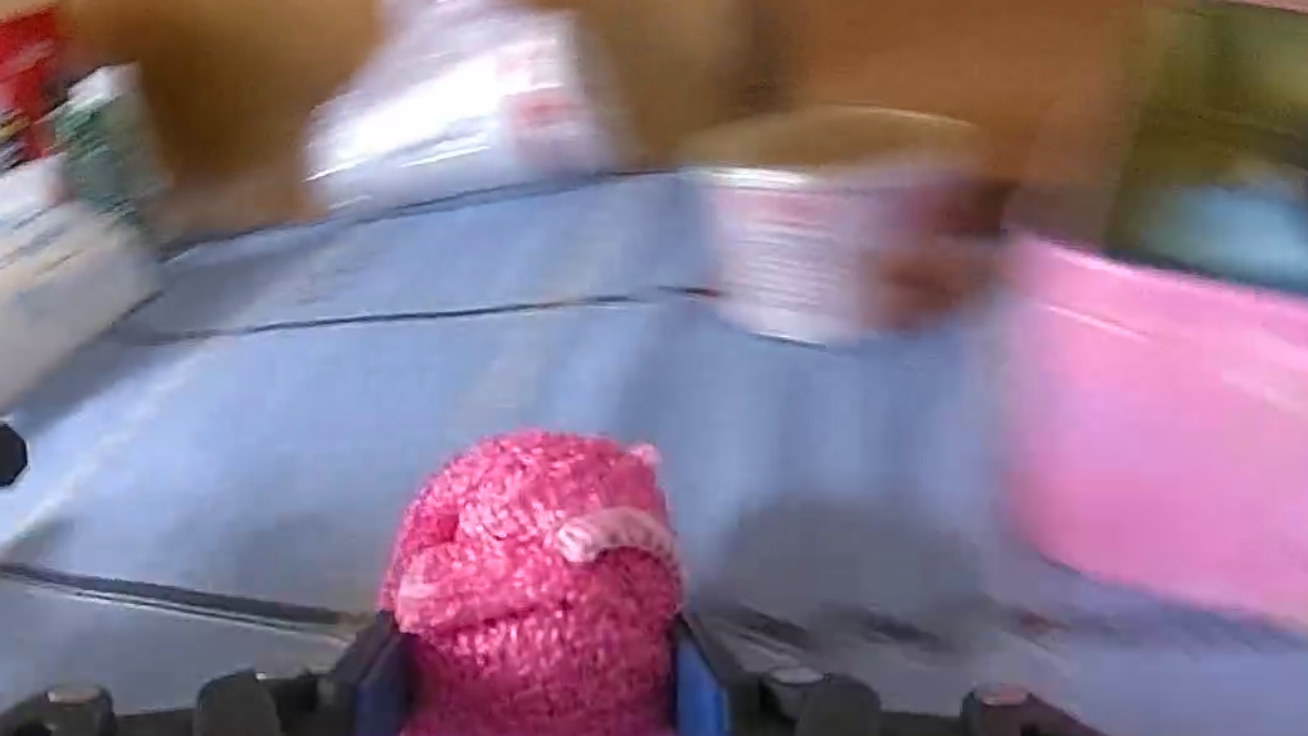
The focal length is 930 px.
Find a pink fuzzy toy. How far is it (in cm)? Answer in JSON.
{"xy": [532, 579], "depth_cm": 12.3}
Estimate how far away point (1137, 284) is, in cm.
13.9
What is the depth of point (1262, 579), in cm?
14.4
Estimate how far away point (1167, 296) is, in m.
0.14
